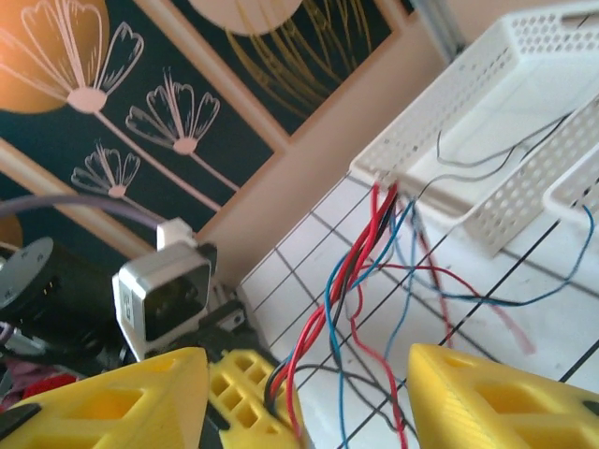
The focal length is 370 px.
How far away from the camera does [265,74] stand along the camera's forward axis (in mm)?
698

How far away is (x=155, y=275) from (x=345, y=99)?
0.676 m

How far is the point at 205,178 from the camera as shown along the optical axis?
72.0 centimetres

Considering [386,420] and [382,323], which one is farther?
[382,323]

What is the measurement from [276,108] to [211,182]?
0.637 feet

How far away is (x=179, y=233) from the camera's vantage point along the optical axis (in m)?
0.224

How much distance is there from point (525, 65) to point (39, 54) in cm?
75.5

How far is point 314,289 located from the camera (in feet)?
1.887

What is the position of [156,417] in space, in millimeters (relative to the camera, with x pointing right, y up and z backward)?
(-24, -32, -62)

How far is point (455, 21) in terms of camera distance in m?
0.763

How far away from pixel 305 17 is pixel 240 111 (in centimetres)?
21.5

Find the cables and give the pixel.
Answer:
(356, 271)

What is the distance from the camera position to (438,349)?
0.085 m

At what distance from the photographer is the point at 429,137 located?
0.598 meters

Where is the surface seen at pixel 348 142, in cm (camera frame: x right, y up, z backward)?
(10.7, 18.6, -80.1)

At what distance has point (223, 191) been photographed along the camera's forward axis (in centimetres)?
74.0

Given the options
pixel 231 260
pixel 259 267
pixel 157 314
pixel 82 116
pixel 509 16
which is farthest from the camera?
pixel 231 260

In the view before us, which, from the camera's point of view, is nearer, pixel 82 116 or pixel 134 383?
pixel 134 383
